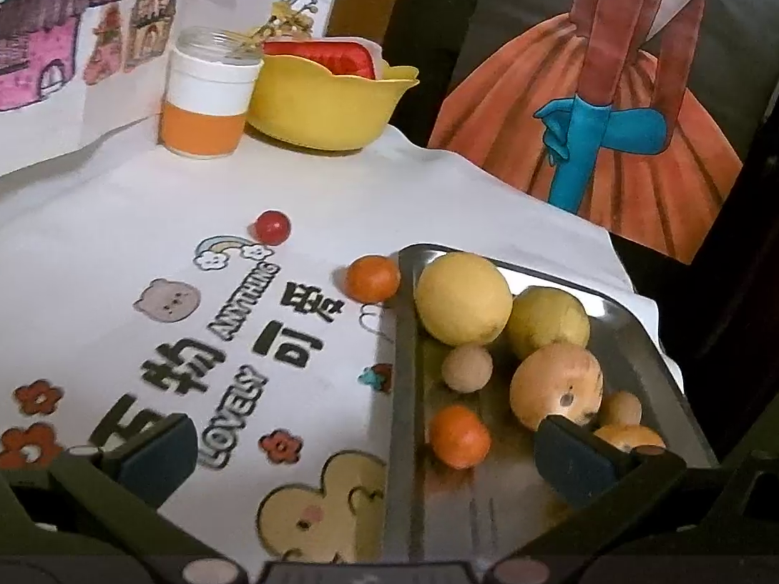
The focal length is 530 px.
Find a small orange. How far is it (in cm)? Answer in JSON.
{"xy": [458, 437], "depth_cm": 22.1}
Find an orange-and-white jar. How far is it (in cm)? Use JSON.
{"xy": [208, 103], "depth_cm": 41.6}
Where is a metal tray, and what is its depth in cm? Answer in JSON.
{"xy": [406, 382], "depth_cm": 25.7}
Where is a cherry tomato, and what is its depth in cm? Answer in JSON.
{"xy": [272, 226], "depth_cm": 34.7}
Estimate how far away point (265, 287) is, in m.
0.312
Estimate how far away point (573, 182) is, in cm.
89.0
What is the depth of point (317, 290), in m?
0.327
